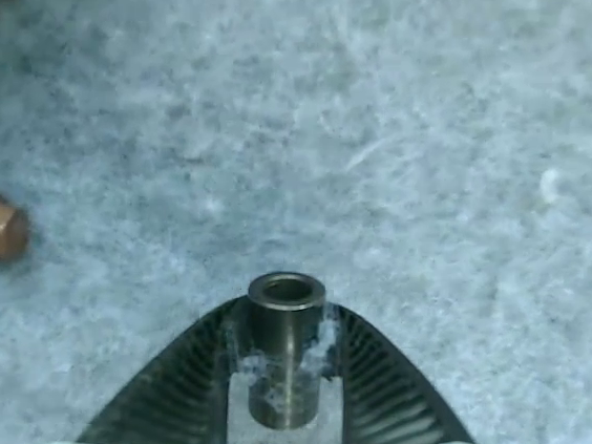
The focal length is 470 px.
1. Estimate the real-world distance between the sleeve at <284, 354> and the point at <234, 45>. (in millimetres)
82mm
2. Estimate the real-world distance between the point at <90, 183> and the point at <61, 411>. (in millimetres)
68mm
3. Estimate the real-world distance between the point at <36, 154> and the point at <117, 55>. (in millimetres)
36mm
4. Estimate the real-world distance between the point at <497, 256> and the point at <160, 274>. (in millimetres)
96mm
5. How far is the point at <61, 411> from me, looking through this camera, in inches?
5.6in
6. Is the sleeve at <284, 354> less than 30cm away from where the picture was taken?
Yes
